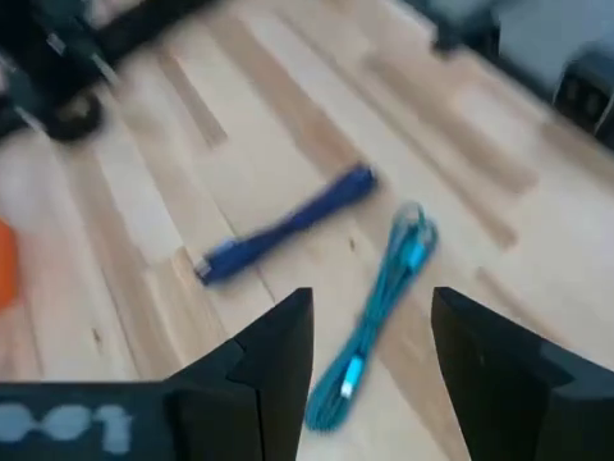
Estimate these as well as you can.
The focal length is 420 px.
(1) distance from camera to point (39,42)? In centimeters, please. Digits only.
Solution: 48.6
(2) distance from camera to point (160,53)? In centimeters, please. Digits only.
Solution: 53.4
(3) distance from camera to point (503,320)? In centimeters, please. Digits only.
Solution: 8.1
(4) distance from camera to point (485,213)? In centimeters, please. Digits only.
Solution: 31.0
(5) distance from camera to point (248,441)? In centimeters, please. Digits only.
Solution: 5.7
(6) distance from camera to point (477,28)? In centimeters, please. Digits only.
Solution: 38.2
